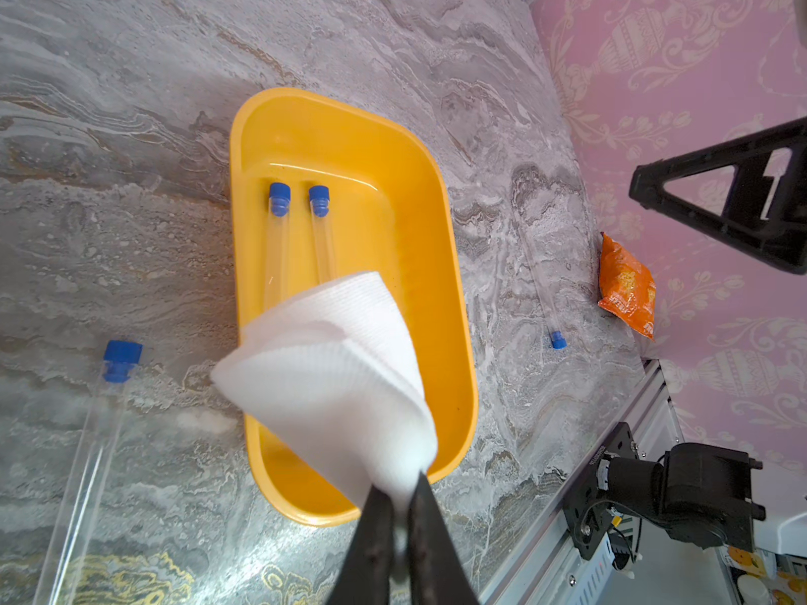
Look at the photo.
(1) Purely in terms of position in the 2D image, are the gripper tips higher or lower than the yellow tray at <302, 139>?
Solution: Lower.
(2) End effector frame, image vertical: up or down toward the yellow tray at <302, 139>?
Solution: Up.
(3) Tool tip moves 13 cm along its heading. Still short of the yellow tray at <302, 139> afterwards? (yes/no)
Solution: Yes.
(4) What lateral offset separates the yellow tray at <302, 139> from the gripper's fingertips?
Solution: 7.3 cm left.
